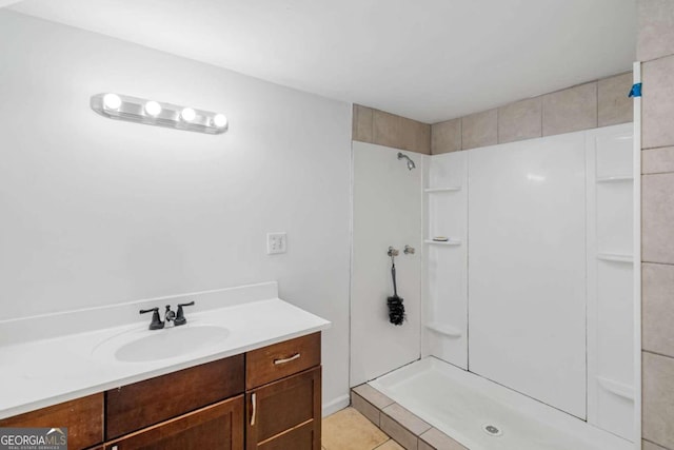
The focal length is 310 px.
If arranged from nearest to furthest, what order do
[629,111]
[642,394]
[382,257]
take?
[642,394] → [629,111] → [382,257]

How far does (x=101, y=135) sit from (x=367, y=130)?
1591 millimetres

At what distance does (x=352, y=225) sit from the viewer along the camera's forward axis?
7.27ft

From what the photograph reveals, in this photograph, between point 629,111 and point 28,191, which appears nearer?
point 28,191

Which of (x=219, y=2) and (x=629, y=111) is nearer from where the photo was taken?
(x=219, y=2)

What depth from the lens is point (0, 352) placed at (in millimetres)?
1132

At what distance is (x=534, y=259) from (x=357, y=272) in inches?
47.6

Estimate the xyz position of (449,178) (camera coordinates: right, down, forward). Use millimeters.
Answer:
(948, -392, 2635)

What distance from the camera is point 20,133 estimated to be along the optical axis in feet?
3.98

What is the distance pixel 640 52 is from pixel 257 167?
168cm

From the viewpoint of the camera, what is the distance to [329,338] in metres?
2.12

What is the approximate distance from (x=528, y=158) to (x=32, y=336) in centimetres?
282

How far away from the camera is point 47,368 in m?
1.02

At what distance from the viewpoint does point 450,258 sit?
8.60 ft

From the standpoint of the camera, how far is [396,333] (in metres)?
2.52

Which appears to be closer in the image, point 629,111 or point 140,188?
point 140,188

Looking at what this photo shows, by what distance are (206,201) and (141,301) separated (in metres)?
0.56

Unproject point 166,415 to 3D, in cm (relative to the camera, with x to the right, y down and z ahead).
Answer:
(-58, 65, 107)

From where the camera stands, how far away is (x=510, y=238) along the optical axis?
7.38 feet

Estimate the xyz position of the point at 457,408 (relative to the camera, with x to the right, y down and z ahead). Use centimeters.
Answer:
(86, 131, 222)

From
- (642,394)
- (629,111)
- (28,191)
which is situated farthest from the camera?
(629,111)

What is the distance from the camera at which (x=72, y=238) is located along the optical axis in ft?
4.30

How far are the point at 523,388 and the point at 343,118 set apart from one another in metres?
2.26
